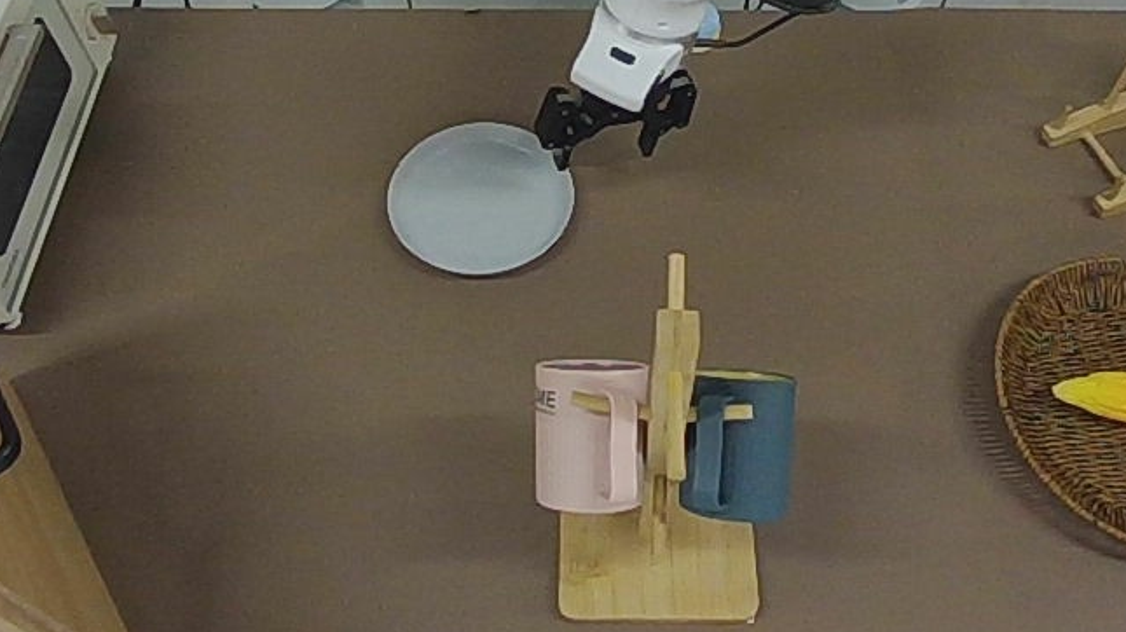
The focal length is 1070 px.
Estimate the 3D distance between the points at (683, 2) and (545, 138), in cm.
21.3
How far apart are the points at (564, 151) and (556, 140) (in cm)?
2.5
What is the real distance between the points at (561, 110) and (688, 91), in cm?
12.8
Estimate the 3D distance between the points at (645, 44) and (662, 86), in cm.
7.6
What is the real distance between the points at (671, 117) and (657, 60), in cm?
17.2
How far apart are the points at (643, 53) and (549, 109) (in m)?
0.138
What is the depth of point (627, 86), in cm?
86.3
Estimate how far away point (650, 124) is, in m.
1.016
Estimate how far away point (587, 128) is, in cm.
99.0
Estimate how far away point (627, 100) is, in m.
0.865
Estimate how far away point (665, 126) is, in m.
1.038
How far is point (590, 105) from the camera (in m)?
0.970
